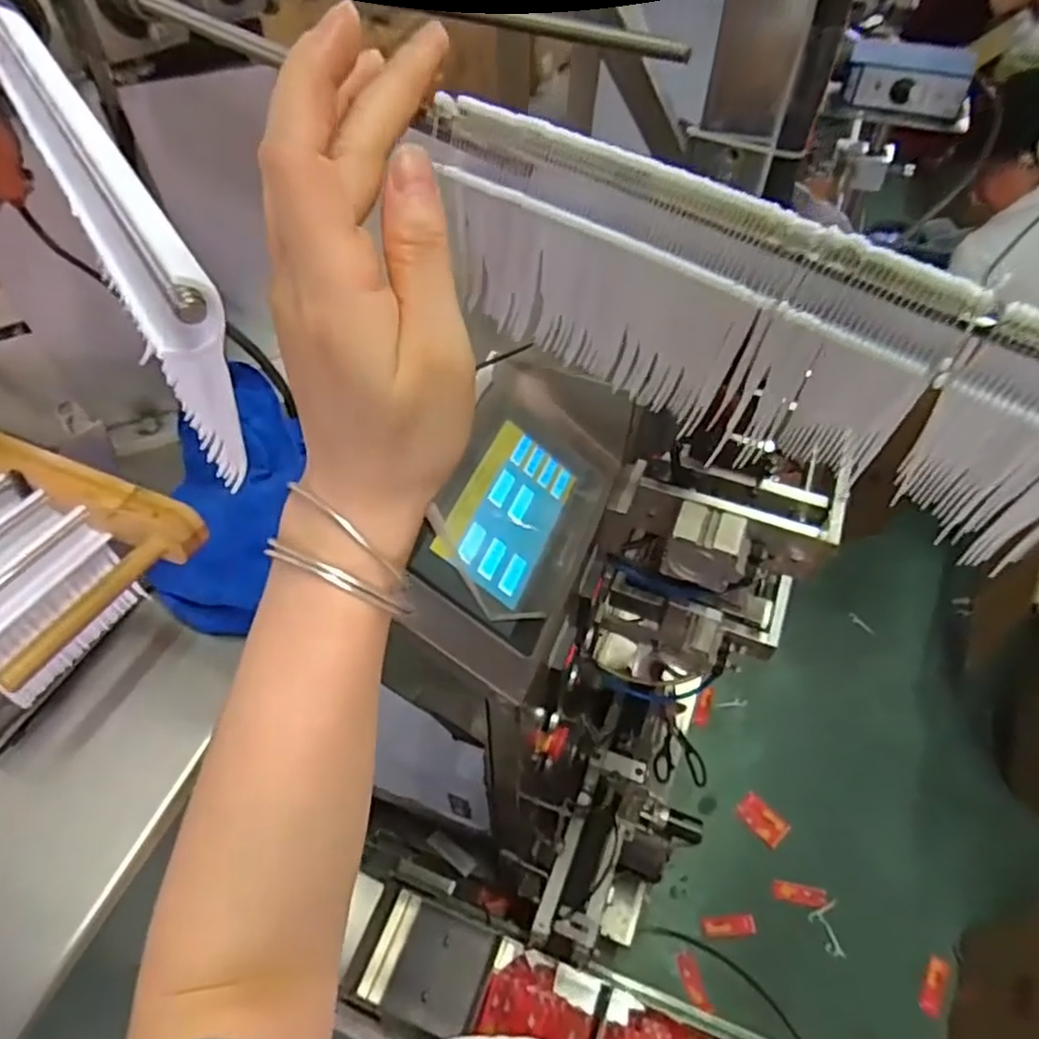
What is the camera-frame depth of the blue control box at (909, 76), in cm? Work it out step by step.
Edge pixels: (847, 68), (969, 88)
Actual size across the line of sight: about 8.6 cm
Size in the image = sqrt((969 - 847)^2 + (88 - 68)^2) = 124 px
Focal length: about 690 px
Depth = focal length * actual size / size in the image = 690 * 8.6 / 124 = 47.9 cm
